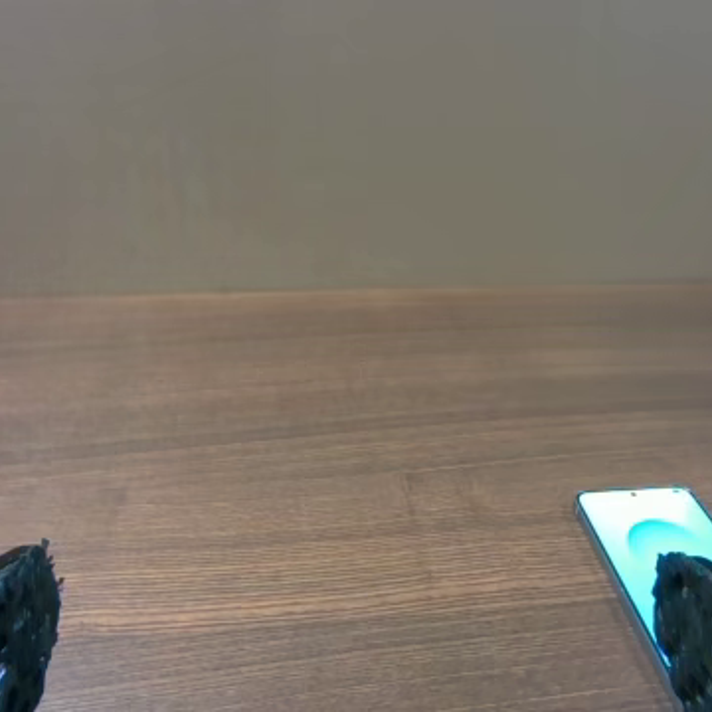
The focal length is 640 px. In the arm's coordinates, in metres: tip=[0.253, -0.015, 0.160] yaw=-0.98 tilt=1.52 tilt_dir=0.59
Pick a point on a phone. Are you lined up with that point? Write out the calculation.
Phone: pixel (641, 523)
Where the gripper would land if lowered straight down: below the image
Gap right in the image ≈ 0.152 m
Gap up in the image ≈ 0.192 m
Image right, in the arm's axes = (cos(yaw), sin(yaw)) = (cos(-0.98), sin(-0.98)) = (0.557, -0.830)
Image up, in the arm's axes = (-sin(yaw), cos(yaw)) = (0.830, 0.557)
Move = gap right * image right + gap up * image up = 0.152 * (0.557, -0.830) + 0.192 * (0.830, 0.557) = (0.244, -0.019) m
Goal = tip + move = (0.253, -0.015) + (0.244, -0.019) = (0.497, -0.034) m
Distance to move = sqrt(0.244^2 + (-0.019)^2) = 0.245 m
Lined up (within 0.02 m)? 0.245 >= 0.02, so no
